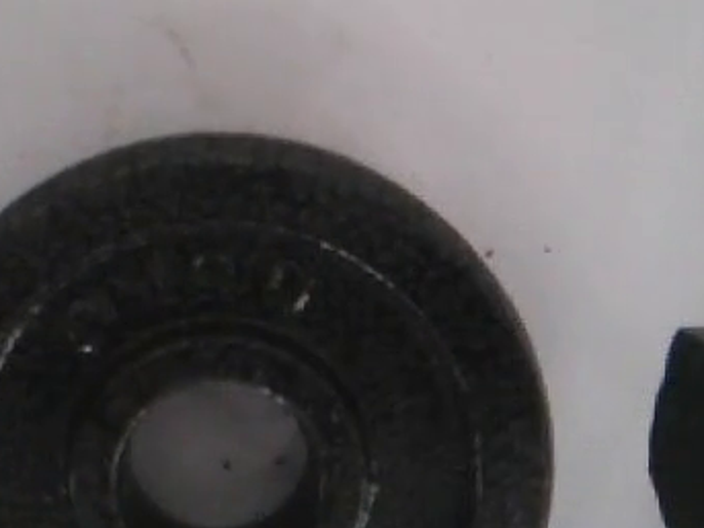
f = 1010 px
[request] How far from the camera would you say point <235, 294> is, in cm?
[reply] 13.5 cm
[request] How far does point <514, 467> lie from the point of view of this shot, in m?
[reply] 0.144 m
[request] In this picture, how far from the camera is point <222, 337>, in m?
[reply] 0.135 m
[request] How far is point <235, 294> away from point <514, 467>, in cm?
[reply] 4.4 cm
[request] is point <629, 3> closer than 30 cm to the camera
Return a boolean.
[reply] true
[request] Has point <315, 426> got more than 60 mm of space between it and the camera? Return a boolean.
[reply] true
